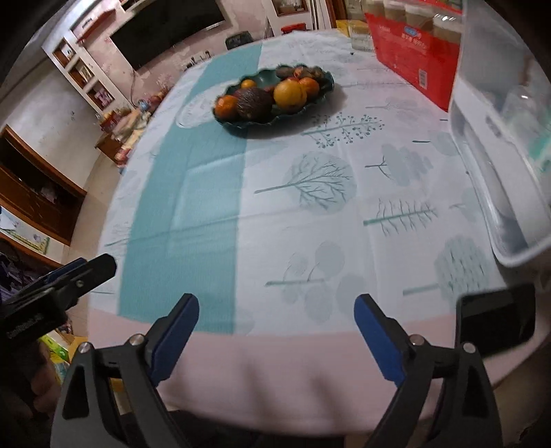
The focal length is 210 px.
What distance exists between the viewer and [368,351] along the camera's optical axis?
0.164 meters

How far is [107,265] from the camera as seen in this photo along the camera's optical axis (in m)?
0.117

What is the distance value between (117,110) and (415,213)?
2.766 meters

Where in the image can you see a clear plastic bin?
(499,138)

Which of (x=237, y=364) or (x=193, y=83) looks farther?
(x=193, y=83)

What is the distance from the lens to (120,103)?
1.566 metres

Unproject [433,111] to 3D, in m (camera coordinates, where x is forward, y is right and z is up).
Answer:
(0.247, 0.279, 0.225)

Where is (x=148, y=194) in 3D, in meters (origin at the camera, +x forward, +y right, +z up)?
(0.342, -0.245, 0.081)

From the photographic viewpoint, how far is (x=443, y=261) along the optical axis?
0.562ft

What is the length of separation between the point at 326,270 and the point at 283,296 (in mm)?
51

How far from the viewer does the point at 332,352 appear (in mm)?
173

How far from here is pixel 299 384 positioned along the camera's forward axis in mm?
168

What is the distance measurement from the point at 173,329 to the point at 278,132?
31.0 cm

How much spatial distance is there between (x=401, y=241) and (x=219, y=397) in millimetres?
262

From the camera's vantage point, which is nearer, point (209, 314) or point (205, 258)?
point (209, 314)

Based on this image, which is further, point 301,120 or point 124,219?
point 124,219

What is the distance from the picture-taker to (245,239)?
0.803ft

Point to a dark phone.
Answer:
[496, 321]

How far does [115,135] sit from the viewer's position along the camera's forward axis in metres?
1.200
